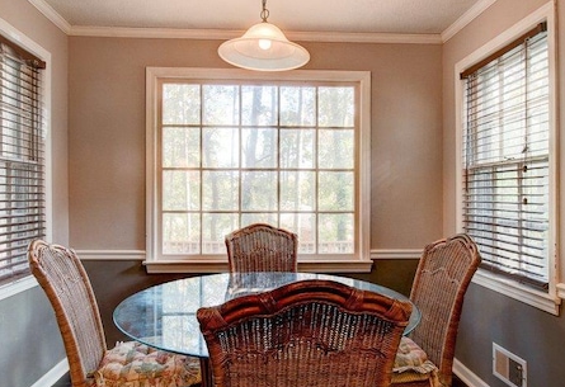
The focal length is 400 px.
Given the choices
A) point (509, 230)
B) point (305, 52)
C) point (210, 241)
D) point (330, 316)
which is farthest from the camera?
point (210, 241)

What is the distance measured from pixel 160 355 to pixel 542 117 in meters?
2.28

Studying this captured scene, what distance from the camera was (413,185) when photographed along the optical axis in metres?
3.26

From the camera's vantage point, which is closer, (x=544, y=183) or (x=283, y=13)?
(x=544, y=183)

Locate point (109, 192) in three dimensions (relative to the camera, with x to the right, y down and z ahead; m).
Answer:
(-1.33, -0.01, 3.01)

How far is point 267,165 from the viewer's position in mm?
3165

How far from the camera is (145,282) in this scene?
300 centimetres

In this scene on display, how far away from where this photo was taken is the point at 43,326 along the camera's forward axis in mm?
2593

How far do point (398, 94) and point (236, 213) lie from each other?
1580 millimetres

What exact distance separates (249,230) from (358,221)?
0.97m

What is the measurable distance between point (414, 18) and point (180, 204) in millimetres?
2195

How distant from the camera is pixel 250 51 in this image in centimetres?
209

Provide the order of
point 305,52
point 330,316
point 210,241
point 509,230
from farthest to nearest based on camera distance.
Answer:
point 210,241
point 509,230
point 305,52
point 330,316

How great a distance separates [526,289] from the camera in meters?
2.24

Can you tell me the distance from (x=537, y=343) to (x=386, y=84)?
205cm

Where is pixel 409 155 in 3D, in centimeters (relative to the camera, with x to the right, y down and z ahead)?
(100, -29, 326)

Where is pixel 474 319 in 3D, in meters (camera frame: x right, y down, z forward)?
(1.30, 0.86, 2.77)

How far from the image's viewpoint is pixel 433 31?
10.6 feet

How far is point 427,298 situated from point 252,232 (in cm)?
118

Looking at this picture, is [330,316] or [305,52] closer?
[330,316]

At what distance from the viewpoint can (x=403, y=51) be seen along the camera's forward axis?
329cm

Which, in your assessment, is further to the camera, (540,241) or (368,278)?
(368,278)

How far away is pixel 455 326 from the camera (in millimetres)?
1788
